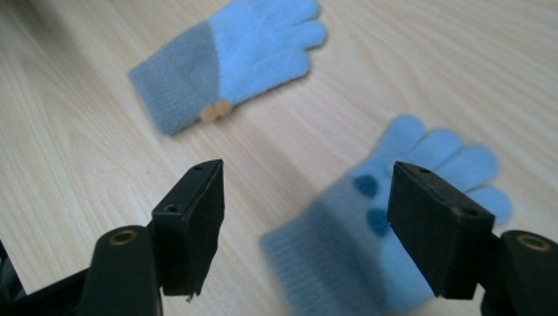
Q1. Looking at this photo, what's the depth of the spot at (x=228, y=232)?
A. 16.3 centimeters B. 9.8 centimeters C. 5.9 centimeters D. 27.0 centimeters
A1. A

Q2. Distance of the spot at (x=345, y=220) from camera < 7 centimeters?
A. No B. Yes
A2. A

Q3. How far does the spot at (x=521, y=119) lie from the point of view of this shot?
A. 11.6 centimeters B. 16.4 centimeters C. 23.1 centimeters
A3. B

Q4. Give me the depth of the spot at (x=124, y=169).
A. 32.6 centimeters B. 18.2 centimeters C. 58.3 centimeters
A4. B

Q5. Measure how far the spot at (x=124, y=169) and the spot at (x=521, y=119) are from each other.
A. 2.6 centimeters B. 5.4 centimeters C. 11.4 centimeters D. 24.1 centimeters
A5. D

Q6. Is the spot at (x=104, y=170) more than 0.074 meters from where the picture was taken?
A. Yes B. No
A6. A

